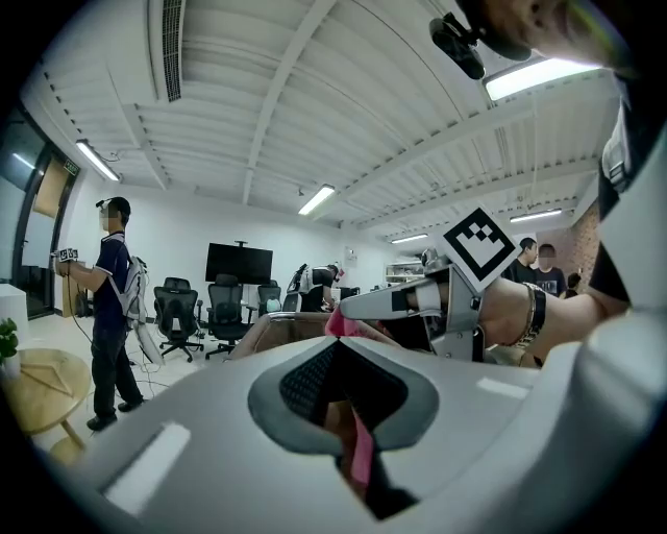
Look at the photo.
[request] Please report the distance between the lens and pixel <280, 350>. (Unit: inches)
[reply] 3.1
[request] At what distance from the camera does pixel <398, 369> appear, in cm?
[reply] 6.2
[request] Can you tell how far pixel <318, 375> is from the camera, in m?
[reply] 0.080
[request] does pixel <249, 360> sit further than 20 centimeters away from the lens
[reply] no
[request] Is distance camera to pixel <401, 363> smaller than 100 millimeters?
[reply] yes
